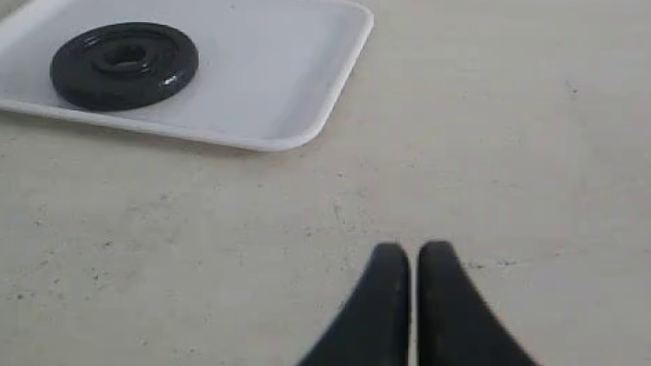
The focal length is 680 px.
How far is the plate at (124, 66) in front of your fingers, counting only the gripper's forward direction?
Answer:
32.4 cm.
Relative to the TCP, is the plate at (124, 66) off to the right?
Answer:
No.
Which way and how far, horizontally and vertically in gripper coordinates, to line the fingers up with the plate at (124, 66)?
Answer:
Left by 18.7 cm, then down by 5.9 cm.
